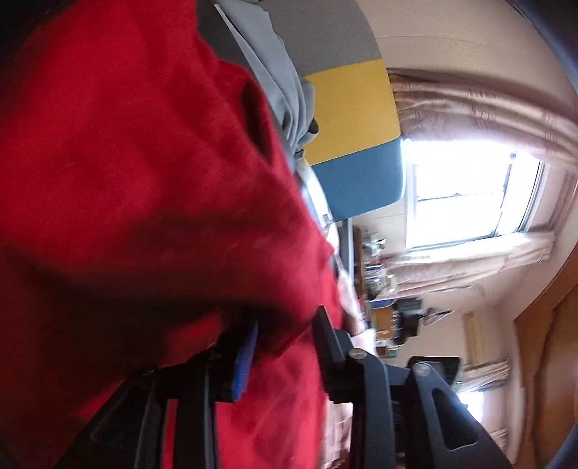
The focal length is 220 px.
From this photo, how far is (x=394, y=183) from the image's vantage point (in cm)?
102.2

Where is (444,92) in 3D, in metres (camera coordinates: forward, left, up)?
(0.646, -0.762, 0.751)

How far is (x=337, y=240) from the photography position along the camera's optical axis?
1.035 m

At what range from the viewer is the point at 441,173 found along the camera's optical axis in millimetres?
1187

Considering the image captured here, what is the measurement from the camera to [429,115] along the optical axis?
2.447 ft

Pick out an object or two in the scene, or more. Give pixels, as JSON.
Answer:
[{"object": "red sweater", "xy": [137, 187]}]

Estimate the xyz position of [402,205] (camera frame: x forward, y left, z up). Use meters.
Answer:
(1.424, -0.853, 0.315)

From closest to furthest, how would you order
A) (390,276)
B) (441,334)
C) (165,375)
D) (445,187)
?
1. (165,375)
2. (445,187)
3. (390,276)
4. (441,334)

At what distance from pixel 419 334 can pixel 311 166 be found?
2.917 metres

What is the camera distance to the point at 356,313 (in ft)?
1.855

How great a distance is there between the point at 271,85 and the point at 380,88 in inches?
20.43

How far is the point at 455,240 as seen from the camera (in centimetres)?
158.1

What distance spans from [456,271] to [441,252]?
219 mm

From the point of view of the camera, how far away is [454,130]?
0.729m

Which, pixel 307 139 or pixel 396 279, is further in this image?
pixel 396 279

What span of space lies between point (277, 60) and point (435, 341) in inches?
135.49

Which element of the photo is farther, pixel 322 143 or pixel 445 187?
pixel 445 187

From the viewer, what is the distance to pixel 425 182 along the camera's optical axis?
1.271 metres
